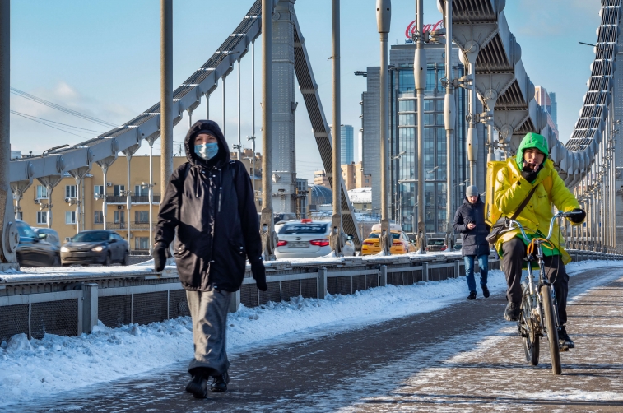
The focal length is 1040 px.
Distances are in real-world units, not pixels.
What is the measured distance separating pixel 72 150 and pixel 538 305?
4954 cm

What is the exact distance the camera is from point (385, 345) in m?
9.77

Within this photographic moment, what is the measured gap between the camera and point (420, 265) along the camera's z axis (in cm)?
2287

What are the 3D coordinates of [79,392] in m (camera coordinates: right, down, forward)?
(-1.55, 1.24, 6.93)

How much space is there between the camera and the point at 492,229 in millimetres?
8064

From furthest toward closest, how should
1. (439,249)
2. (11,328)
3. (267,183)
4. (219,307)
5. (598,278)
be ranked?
(439,249)
(598,278)
(267,183)
(11,328)
(219,307)

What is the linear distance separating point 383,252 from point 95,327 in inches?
815

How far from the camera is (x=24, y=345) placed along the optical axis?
774 cm

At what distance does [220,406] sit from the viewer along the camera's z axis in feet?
20.3

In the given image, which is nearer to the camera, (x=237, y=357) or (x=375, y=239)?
(x=237, y=357)

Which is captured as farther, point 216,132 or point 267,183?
point 267,183

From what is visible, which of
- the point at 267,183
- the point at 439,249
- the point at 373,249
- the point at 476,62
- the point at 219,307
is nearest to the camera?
the point at 219,307

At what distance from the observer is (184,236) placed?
670cm

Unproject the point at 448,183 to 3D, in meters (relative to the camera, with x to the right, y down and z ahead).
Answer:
(5.33, -0.91, 40.56)

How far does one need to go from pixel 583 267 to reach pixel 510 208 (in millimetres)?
40961

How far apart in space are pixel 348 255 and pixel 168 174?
17.4 metres

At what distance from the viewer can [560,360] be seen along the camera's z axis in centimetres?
812

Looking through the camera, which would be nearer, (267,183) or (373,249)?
(267,183)

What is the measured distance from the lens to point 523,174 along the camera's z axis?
25.6ft

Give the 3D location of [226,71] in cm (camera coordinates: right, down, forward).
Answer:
(-494, -789, 6056)

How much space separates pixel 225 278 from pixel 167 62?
1029 centimetres

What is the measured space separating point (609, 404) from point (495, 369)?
1725 millimetres

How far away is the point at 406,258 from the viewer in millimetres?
21724
